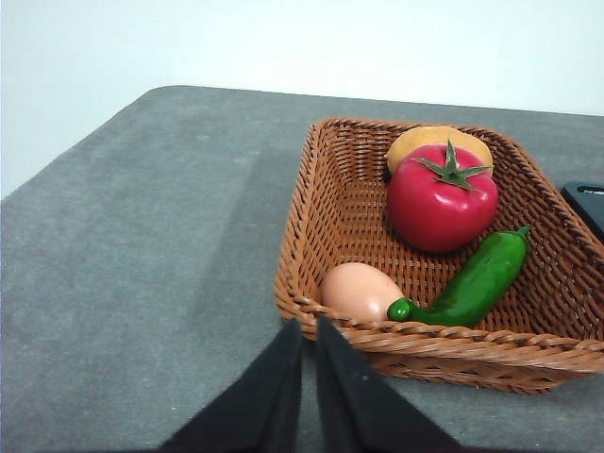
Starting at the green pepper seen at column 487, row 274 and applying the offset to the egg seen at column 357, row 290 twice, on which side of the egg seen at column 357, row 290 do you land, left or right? left
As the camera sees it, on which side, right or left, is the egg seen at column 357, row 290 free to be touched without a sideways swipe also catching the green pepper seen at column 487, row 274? left
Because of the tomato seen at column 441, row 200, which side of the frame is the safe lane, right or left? left
